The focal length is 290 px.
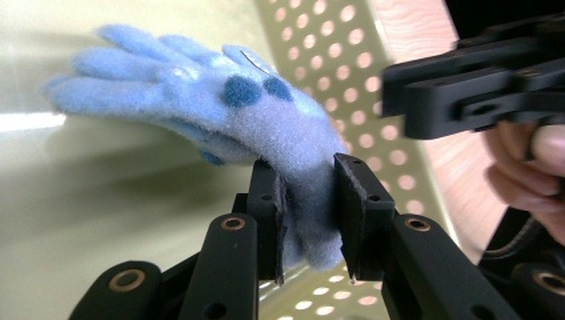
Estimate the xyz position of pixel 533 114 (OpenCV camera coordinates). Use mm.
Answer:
(114, -20, 129)

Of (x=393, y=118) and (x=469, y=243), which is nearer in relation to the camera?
(x=393, y=118)

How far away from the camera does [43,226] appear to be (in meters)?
0.12

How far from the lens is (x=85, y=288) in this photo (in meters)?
0.12

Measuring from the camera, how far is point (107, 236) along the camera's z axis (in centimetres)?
13.0

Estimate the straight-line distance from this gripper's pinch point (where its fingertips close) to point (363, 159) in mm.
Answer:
82

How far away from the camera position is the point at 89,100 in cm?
10.6

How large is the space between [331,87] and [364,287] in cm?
12.3

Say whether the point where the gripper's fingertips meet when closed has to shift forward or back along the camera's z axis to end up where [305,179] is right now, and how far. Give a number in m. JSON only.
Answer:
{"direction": "back", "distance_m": 0.028}

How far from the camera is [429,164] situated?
159 mm

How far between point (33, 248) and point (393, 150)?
177 mm

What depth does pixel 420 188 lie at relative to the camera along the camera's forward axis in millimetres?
162

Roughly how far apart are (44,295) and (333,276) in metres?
0.14

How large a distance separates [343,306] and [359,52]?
0.14 metres

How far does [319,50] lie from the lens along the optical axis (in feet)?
0.62

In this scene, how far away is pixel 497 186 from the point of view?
200mm

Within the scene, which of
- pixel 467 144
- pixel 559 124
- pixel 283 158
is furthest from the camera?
pixel 467 144

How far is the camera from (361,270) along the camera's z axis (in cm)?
6.8

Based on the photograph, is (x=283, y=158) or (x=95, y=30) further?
(x=95, y=30)

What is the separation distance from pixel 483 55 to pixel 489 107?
4.3 centimetres

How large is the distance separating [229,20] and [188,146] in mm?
99

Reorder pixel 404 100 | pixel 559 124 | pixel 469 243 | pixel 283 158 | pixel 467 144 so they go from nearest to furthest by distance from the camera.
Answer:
pixel 283 158
pixel 404 100
pixel 559 124
pixel 469 243
pixel 467 144

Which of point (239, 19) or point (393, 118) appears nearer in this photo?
point (393, 118)

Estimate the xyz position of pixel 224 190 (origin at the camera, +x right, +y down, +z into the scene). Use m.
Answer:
(-0.034, 0.018, 0.172)

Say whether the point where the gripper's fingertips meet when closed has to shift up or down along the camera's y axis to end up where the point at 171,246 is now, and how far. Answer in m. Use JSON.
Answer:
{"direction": "down", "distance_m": 0.037}

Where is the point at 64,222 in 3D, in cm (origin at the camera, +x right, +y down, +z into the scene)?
(-9.2, 2.7, 12.1)

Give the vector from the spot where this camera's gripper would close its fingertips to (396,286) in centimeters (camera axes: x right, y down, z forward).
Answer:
(1.3, 2.0, -5.3)
